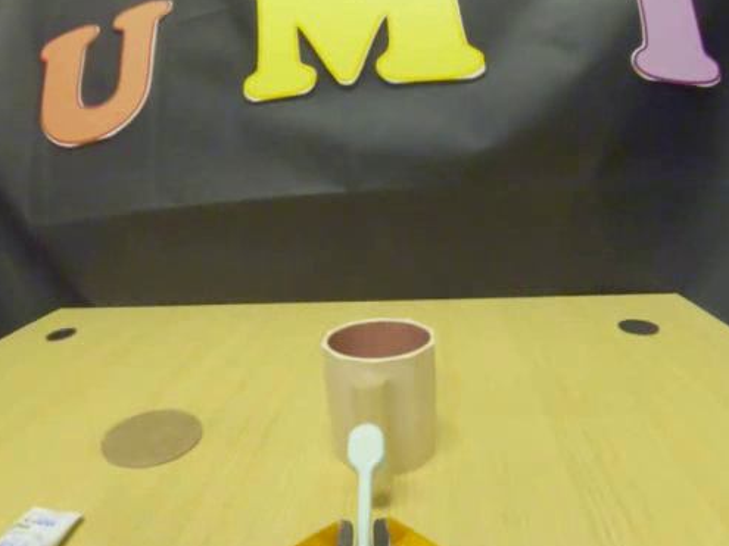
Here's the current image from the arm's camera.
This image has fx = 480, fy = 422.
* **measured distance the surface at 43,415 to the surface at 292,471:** 301 millimetres
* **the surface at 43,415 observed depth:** 392 millimetres
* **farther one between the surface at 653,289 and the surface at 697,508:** the surface at 653,289
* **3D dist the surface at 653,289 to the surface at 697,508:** 506 millimetres
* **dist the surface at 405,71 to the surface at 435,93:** 57 millimetres
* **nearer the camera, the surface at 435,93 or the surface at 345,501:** the surface at 345,501
